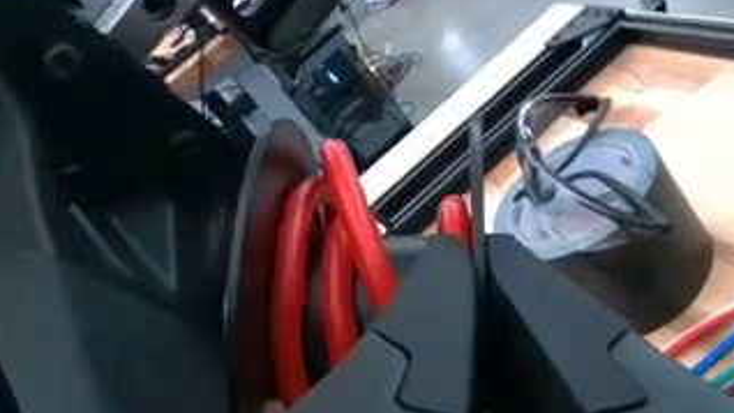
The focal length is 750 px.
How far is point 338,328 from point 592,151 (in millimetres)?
355

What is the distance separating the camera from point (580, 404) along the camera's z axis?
6.4 centimetres

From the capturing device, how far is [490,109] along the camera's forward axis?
0.698 metres

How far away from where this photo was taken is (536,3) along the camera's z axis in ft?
9.946

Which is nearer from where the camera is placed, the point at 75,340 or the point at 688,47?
the point at 75,340

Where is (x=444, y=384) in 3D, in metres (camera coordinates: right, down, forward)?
(0.007, 0.015, 0.065)

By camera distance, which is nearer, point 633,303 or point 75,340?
point 75,340

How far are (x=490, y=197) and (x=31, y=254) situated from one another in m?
0.553

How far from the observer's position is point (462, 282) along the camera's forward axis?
0.089 metres

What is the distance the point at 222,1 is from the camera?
0.148m

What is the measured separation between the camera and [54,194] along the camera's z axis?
10.1 centimetres

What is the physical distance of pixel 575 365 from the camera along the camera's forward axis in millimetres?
69

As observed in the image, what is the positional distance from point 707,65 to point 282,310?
0.540 meters

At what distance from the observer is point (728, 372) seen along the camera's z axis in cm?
36.1

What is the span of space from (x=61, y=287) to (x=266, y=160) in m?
0.040

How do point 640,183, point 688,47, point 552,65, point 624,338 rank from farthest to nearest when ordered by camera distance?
point 552,65, point 688,47, point 640,183, point 624,338

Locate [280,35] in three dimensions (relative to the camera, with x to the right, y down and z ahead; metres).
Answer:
(-0.018, -0.037, 0.158)
